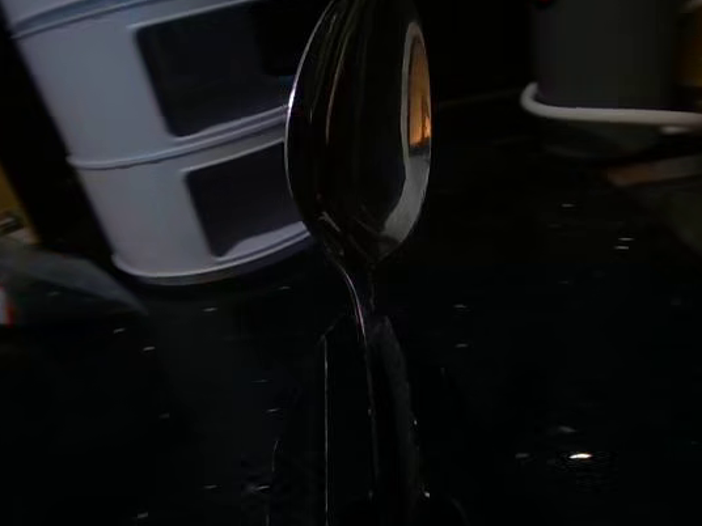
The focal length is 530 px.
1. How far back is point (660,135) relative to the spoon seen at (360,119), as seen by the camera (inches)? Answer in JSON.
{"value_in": 14.0}
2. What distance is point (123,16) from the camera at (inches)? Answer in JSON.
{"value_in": 13.2}
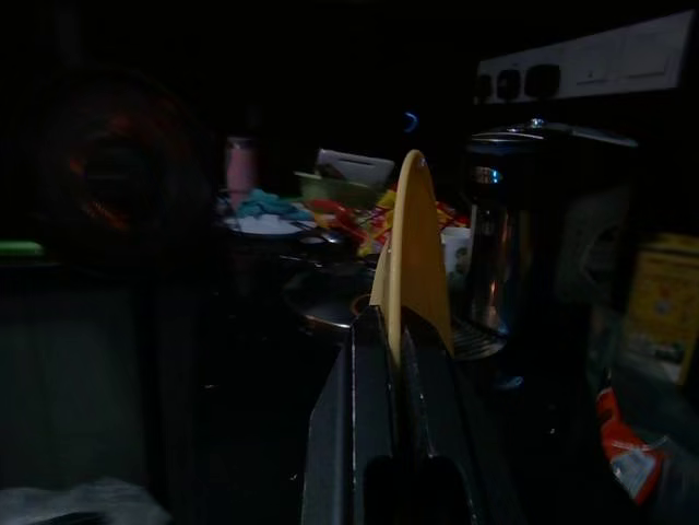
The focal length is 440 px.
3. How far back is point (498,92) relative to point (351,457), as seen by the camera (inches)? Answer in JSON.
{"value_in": 32.4}
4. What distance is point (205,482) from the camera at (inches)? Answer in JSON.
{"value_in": 12.9}
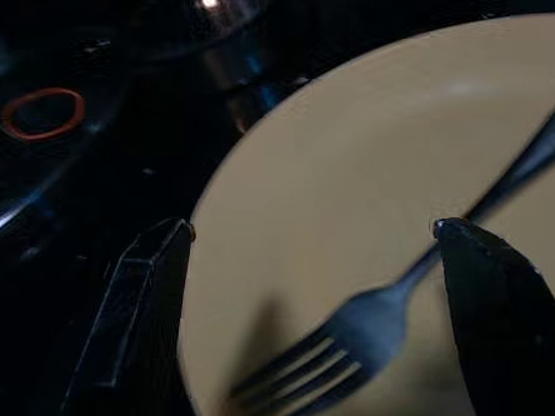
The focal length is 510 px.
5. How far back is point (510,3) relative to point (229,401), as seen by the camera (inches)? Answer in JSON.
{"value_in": 4.2}
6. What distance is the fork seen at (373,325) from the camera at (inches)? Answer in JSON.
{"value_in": 6.4}
